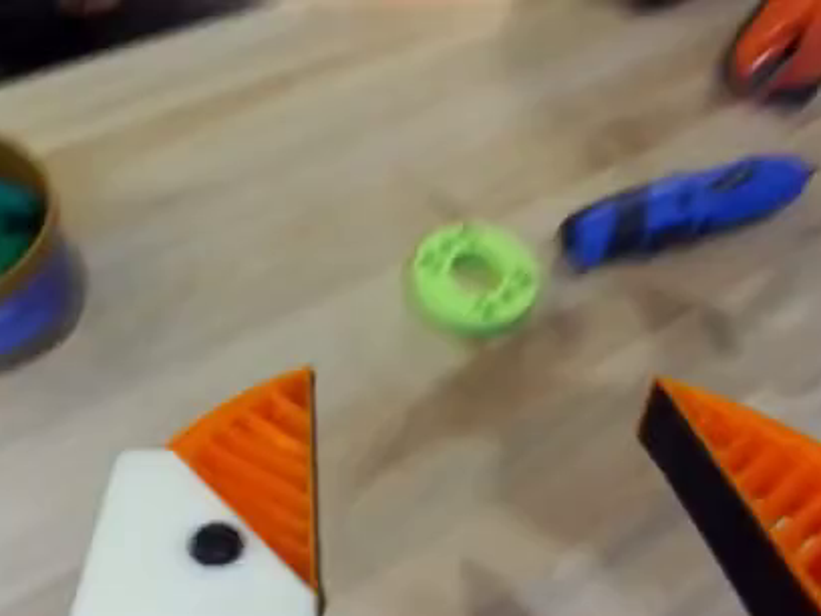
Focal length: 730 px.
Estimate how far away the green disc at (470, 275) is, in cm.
50.2
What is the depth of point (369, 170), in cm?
58.2
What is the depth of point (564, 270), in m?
0.54
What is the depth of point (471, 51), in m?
0.66
